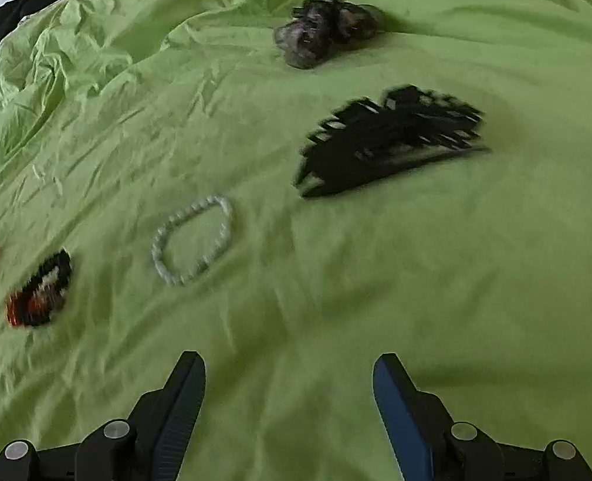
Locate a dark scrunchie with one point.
(324, 29)
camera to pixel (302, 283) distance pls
Pixel (302, 283) sits about 6.6 inches away.
